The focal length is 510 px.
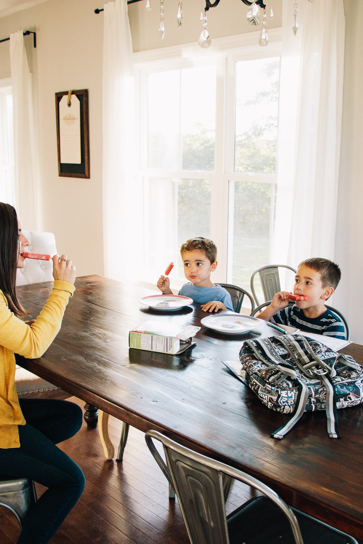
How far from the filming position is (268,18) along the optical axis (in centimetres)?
315

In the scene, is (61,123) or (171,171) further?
(61,123)

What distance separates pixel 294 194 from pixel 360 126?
1.68 feet

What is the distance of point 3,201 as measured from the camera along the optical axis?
19.3 feet

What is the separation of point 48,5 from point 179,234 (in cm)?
258

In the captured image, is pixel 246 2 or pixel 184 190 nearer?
pixel 246 2

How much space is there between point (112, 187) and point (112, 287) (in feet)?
5.26

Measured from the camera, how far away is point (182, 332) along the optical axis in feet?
6.13

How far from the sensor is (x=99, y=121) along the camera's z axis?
434 cm

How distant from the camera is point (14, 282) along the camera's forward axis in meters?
1.67

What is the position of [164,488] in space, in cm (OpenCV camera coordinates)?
(-7, 94, 221)

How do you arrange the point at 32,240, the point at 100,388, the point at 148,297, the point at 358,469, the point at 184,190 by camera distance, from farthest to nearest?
the point at 184,190
the point at 32,240
the point at 148,297
the point at 100,388
the point at 358,469

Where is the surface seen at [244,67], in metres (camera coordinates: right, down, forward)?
(0.42, -1.38, 3.39)

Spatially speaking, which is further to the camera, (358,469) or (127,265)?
(127,265)

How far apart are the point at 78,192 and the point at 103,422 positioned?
2833 mm

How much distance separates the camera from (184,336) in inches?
72.2

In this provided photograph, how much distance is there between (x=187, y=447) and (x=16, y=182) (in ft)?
15.4

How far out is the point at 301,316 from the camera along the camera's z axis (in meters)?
2.23

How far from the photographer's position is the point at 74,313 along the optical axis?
88.9 inches

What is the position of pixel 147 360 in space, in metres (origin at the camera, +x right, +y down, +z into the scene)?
(-0.12, 0.30, 1.72)

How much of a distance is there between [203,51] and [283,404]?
2877mm

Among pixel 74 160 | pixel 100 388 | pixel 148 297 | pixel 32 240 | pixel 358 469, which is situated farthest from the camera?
pixel 74 160

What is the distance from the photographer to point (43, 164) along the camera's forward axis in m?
5.05
